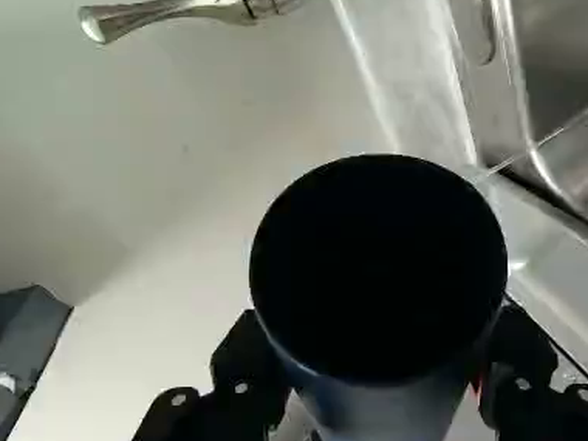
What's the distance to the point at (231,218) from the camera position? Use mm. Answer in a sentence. Seen from the camera, the point at (231,218) lies at a depth of 484 millimeters.
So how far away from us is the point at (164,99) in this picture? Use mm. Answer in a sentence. From the viewpoint of this photo, the point at (164,99) is 413 millimeters away.
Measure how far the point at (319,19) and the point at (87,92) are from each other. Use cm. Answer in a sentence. The point at (319,19) and the point at (87,92) are 23.3 centimeters apart.
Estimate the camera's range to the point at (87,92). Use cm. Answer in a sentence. The range from the camera to the point at (87,92) is 40.3 centimeters.
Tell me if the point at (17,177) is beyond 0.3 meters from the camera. Yes
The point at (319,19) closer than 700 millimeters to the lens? Yes
